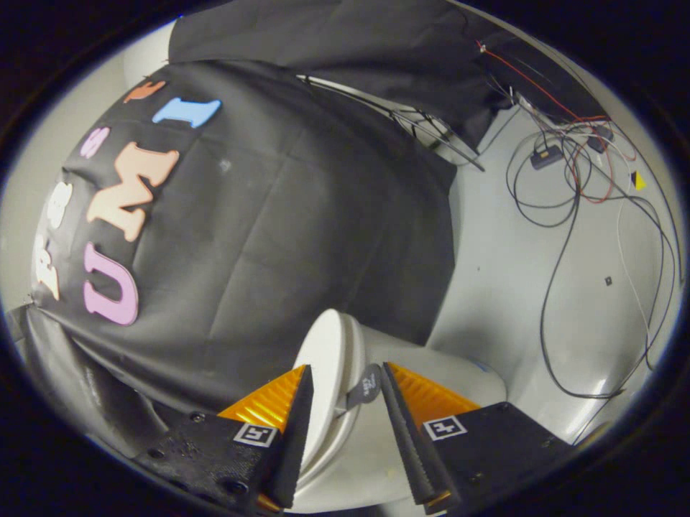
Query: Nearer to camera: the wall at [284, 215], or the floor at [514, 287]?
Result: the floor
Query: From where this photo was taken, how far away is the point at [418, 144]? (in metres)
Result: around 0.746 m
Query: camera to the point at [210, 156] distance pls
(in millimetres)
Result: around 540 mm
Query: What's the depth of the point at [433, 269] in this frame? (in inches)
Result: around 25.6 in
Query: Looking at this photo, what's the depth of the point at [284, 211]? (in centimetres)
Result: around 57.3 cm
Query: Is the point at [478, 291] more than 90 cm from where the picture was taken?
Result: no
